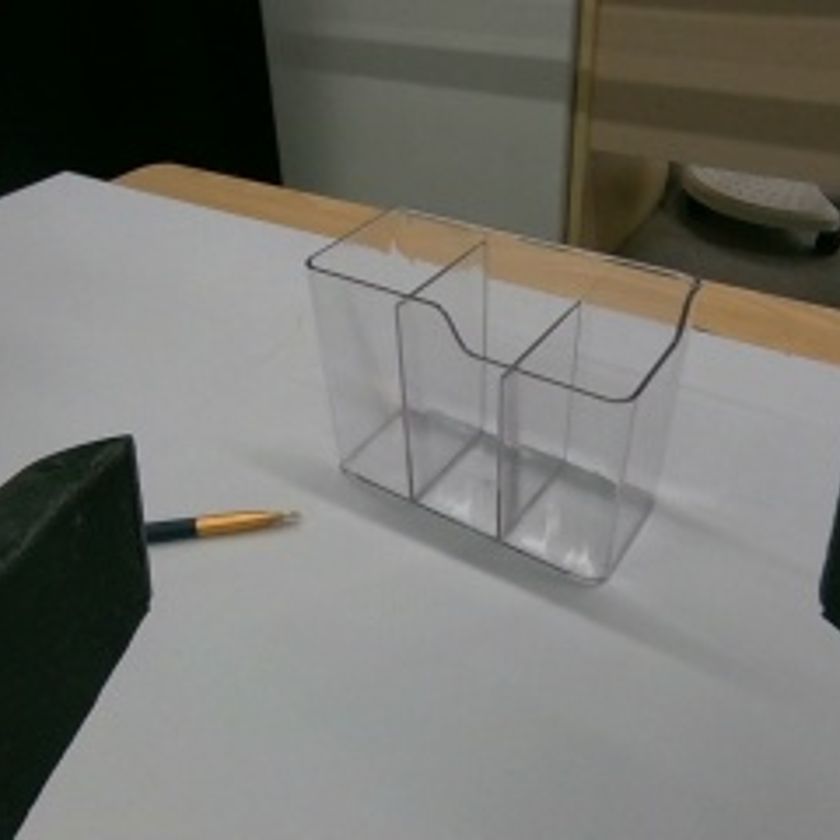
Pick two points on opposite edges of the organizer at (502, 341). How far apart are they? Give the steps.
Physical size ≈ 10.9 cm
Edge pixels: (450, 516), (514, 240)
Size in pixels = √((514 - 450)² + (516 - 240)²) = 283 px
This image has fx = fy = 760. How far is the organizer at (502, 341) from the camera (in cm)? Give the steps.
Distance = focal length × physical size / size in pixels = 760 × 10.9 / 283 = 29.3 cm
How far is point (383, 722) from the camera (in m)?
0.239
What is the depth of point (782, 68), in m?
1.220
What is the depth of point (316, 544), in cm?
30.2
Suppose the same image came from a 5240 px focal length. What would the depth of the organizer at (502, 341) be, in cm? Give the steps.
Distance = focal length × physical size / size in pixels = 5240 × 10.9 / 283 = 201.8 cm
